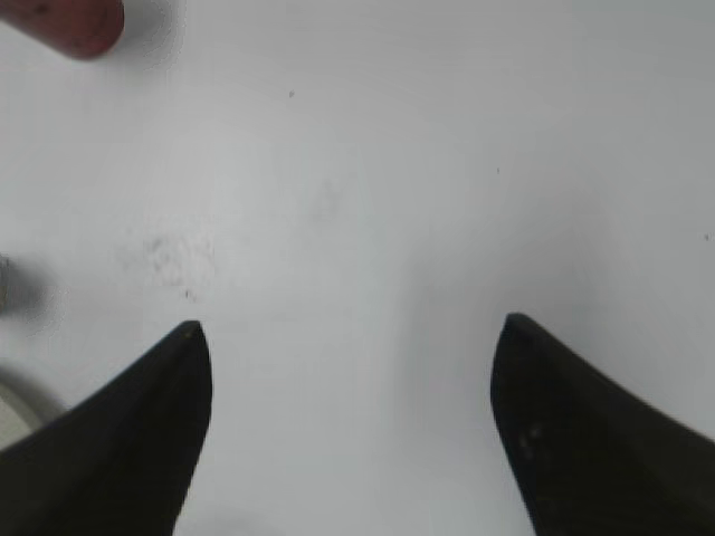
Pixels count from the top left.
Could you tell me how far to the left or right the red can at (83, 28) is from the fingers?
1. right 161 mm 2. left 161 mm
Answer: 2.
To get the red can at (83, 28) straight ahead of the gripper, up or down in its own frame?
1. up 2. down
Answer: 1.
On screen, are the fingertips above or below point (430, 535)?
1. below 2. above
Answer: 2.
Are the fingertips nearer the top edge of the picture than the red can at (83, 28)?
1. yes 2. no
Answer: 2.
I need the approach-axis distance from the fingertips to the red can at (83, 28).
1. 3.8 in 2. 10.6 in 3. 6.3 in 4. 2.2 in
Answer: 2.
